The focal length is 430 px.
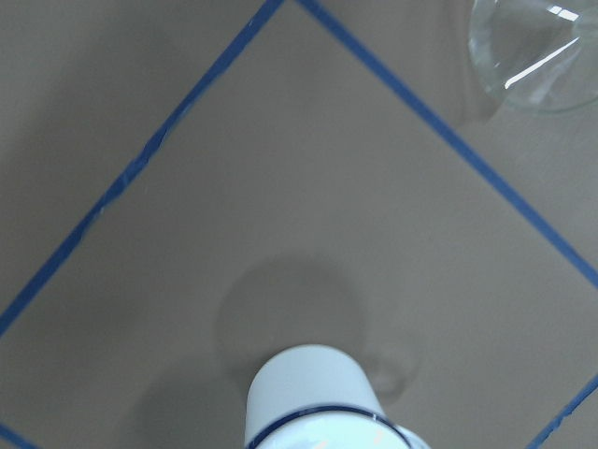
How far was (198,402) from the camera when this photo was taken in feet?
1.12

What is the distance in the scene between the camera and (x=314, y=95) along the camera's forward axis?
1.014 feet

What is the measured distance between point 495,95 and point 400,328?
0.19 meters

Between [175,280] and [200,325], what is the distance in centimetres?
4.0

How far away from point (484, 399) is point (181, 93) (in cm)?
33.6

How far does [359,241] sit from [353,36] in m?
0.15

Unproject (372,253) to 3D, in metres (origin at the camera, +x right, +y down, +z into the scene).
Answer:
(0.056, 0.021, 0.330)

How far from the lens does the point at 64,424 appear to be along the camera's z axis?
13.28 inches

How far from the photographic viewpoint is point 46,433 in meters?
0.34

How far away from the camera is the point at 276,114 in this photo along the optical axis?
310 mm

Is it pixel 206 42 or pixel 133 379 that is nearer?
pixel 206 42

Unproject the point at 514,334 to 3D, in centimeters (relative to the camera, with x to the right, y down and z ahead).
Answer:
(17.2, 8.7, 34.7)

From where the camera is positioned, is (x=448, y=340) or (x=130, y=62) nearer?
(x=130, y=62)

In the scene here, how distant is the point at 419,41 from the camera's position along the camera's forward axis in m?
0.31

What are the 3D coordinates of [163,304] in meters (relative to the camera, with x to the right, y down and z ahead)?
(-0.103, 0.059, 0.327)

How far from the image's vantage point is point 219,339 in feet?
1.10

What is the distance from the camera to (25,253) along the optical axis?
0.32 meters

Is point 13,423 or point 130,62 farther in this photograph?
point 13,423

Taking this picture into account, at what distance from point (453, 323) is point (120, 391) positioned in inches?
10.50

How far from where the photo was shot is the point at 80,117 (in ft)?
0.99

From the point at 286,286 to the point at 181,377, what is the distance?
4.30 inches
